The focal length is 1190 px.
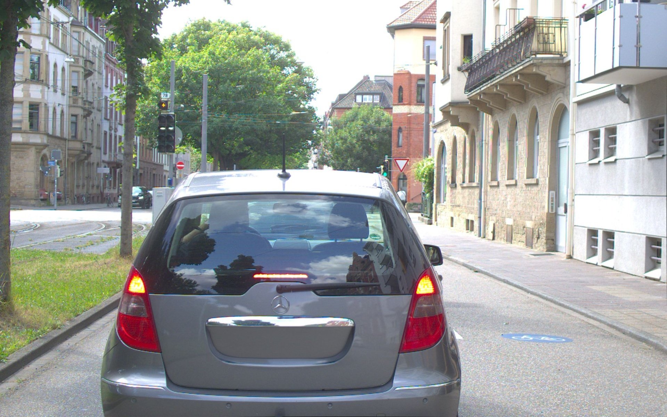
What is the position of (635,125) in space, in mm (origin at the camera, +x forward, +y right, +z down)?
(22502, 5758, -1467)

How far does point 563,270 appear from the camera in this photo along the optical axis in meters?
23.2

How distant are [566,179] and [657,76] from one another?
367 inches

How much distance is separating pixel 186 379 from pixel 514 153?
3106 centimetres

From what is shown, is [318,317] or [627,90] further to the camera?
[627,90]

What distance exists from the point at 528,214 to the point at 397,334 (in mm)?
28165

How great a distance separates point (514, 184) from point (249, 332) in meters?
30.9

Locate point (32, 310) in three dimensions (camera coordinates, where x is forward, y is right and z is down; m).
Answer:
(12.33, -3.10, 1.09)

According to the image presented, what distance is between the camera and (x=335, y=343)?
547 centimetres

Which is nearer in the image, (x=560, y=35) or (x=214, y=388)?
(x=214, y=388)

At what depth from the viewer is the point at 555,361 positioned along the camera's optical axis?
35.7ft

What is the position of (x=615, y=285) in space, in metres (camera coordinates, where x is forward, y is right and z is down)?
(19.60, 4.68, 1.33)

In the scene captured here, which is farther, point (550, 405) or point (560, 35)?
point (560, 35)

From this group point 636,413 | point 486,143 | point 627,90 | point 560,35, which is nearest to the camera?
point 636,413

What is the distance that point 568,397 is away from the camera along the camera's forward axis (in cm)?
899

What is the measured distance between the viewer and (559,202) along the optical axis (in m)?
29.4

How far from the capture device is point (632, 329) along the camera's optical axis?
532 inches

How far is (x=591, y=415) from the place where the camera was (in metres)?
8.34

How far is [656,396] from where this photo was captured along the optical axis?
914 cm

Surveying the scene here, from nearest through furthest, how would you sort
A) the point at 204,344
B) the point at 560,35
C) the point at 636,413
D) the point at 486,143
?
the point at 204,344 → the point at 636,413 → the point at 560,35 → the point at 486,143

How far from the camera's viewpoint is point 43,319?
11961 mm

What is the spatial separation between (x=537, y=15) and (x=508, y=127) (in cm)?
615

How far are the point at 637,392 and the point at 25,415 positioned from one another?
15.4 ft
